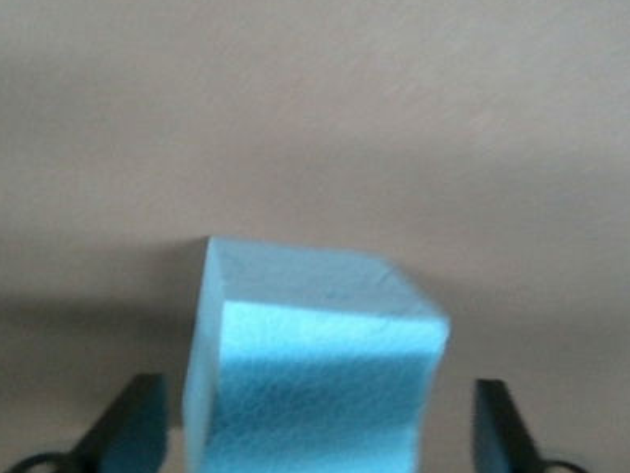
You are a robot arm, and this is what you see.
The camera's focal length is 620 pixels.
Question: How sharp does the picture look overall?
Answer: Soft and a bit blurry

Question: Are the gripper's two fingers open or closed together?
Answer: Open, spread apart

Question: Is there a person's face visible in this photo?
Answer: No, there is no face visible in the photo.

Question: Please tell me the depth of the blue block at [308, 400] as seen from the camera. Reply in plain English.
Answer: Somewhere near 15.3 centimetres.

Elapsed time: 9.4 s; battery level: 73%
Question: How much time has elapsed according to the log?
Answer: The elapsed time is 9.4 s.

